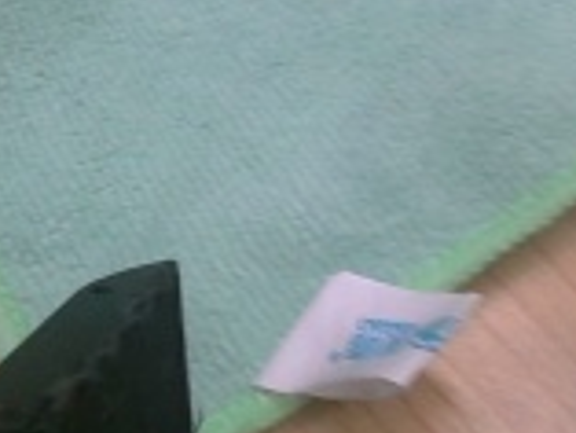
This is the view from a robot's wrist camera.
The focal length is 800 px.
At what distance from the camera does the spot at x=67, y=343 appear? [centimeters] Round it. 8 cm.
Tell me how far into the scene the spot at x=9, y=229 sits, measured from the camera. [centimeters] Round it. 15 cm.
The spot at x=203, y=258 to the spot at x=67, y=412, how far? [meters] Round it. 0.07 m.
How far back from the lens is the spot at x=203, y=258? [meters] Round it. 0.14 m.
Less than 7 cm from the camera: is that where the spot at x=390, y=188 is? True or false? False.
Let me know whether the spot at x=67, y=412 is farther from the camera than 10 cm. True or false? False.
